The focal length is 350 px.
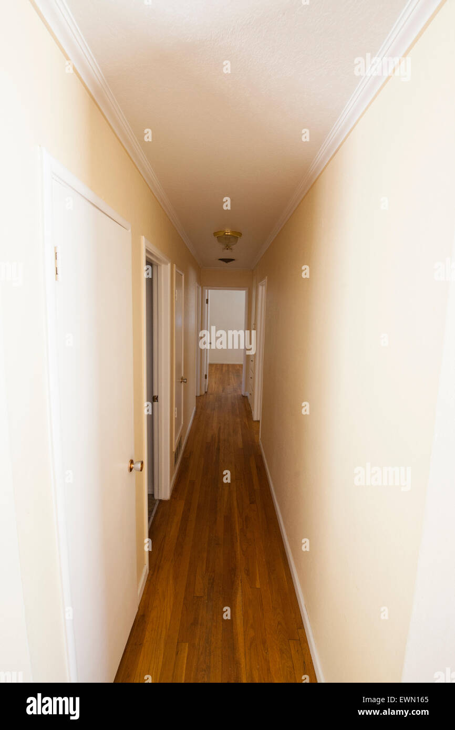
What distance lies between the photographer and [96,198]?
122cm

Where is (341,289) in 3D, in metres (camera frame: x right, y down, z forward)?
(0.48, -0.32, 1.48)

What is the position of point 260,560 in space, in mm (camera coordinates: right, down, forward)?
(229, 1361, 2424)

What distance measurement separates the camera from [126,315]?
1639 millimetres

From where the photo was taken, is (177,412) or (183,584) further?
(177,412)

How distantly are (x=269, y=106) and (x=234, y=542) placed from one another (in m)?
2.65

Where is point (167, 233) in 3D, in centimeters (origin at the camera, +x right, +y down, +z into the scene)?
(-48, -106, 281)

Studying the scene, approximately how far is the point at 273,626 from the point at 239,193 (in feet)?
8.57

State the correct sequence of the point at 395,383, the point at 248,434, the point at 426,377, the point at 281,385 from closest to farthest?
the point at 426,377 → the point at 395,383 → the point at 281,385 → the point at 248,434

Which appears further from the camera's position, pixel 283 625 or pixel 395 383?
pixel 283 625

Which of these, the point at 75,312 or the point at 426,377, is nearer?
the point at 426,377

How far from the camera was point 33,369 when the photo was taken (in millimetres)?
873

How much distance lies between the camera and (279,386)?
304 centimetres

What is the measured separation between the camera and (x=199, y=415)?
18.9 ft

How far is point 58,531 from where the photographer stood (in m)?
1.00

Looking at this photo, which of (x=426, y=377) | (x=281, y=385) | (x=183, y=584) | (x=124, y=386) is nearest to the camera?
(x=426, y=377)

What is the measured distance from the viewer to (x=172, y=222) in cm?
301

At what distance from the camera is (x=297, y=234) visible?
2404 millimetres

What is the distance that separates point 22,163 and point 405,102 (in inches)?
39.2

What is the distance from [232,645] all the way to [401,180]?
2.18m

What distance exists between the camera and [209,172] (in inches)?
77.5

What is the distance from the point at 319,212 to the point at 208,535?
2.36 meters

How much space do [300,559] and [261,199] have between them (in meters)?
2.35
